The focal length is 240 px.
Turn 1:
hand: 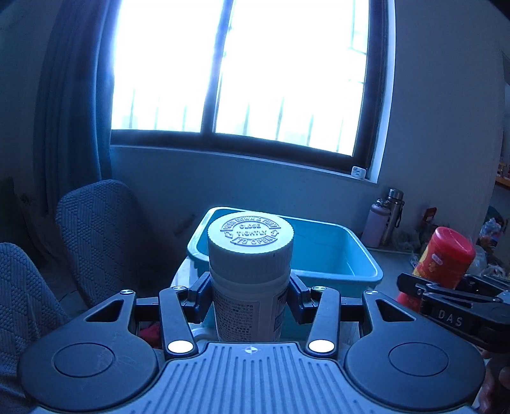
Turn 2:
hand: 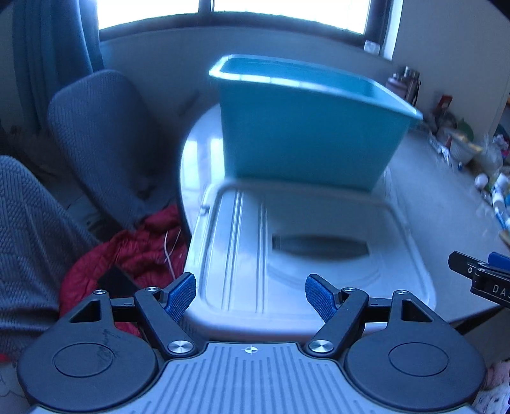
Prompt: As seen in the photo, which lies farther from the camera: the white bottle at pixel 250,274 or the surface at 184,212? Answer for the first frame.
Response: surface at 184,212

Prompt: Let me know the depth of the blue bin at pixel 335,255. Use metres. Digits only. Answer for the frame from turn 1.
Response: 0.544

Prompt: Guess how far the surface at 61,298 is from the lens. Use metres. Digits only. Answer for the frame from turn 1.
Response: 0.723

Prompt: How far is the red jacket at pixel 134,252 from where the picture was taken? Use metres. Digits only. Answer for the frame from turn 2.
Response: 0.541

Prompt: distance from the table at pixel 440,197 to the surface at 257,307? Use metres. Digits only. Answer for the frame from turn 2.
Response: 0.496

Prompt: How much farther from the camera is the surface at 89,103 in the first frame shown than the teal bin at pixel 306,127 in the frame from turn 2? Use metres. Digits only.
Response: 0.374

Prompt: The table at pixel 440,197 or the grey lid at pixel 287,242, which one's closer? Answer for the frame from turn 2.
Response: grey lid

